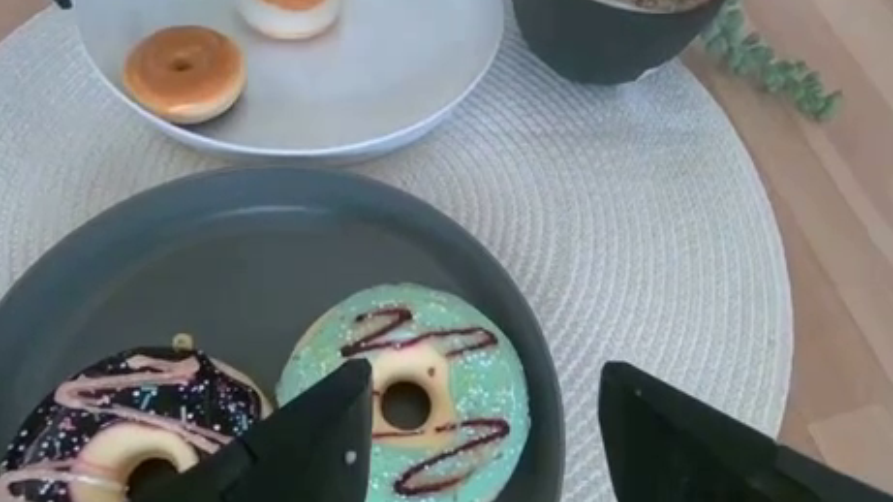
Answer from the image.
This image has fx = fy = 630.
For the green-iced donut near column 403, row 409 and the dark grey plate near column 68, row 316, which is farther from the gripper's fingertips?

dark grey plate

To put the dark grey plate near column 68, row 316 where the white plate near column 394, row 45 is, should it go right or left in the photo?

right

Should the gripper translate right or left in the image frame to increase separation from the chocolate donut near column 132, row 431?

right

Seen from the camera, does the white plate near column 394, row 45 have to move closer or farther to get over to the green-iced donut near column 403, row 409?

closer

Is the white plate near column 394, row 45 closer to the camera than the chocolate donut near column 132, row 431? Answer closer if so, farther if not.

farther

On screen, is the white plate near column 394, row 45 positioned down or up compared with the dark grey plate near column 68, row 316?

up

